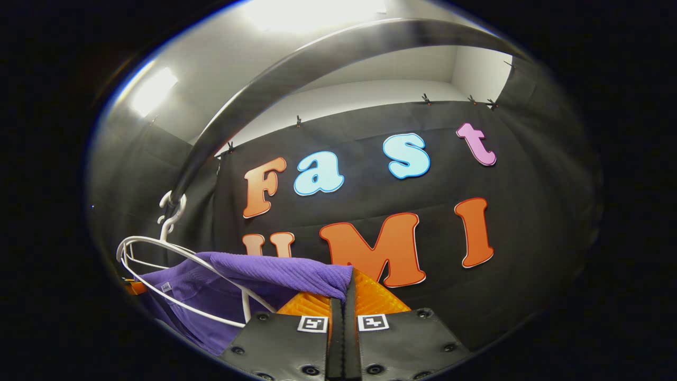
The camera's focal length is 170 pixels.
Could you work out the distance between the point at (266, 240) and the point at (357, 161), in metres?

Approx. 0.595 metres.

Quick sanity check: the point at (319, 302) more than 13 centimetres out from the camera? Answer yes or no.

No.

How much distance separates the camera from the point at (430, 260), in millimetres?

Approx. 525 millimetres.

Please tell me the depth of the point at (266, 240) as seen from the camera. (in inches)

Approx. 28.2 inches.

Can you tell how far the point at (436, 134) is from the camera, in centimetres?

Approx. 71.5 centimetres.

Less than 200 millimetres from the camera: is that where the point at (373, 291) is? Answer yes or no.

Yes.

